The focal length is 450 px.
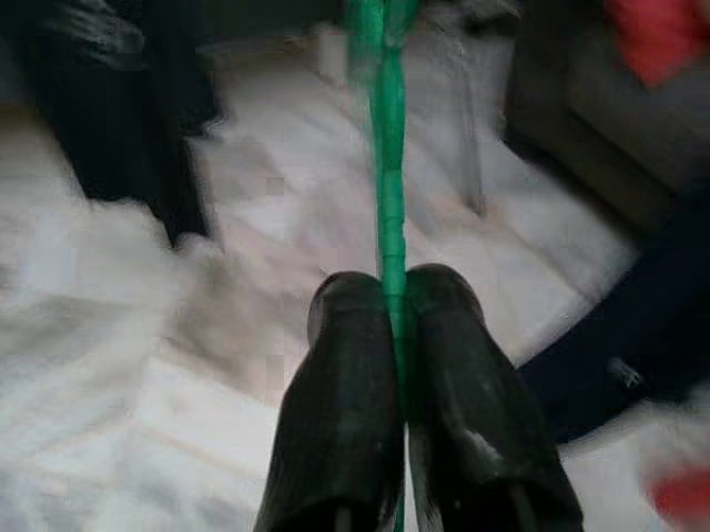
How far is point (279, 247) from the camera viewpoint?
3.201 feet

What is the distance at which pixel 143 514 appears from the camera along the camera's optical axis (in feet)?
2.20

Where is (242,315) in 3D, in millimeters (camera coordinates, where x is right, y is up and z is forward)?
(-230, -98, 877)

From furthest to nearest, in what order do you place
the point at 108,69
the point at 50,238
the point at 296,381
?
the point at 50,238 → the point at 108,69 → the point at 296,381

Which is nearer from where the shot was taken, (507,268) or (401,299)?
(401,299)

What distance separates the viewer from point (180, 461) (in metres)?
0.72

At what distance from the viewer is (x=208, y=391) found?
0.79m

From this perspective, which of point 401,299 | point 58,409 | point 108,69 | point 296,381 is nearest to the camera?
point 296,381

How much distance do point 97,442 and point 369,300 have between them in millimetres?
839

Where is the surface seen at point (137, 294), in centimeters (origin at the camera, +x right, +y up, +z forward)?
(-44.3, -5.8, 88.8)

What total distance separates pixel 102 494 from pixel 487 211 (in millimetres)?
945

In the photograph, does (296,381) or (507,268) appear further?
(507,268)

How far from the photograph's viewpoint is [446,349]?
0.07 metres

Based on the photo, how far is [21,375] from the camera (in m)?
0.80

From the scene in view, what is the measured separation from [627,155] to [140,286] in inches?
40.58

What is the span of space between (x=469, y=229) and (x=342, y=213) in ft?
0.98

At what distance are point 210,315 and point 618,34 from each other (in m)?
0.95

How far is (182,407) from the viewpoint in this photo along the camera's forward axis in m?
0.78

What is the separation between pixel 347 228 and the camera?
1021mm

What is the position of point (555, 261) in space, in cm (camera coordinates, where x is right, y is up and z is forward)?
(43.9, 1.0, 100.7)

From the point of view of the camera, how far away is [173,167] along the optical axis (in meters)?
0.69

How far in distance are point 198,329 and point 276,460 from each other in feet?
2.79

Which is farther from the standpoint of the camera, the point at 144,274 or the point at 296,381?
the point at 144,274
